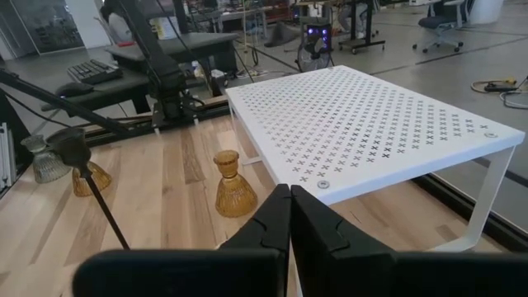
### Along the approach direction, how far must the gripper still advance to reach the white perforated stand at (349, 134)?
165 mm.

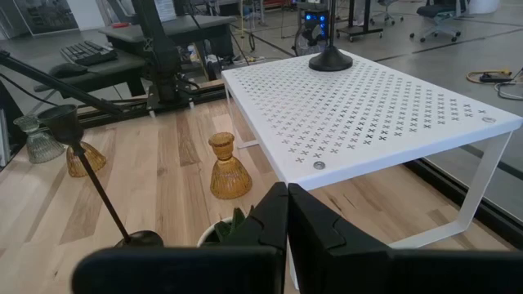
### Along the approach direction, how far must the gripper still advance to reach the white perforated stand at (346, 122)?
157 mm.

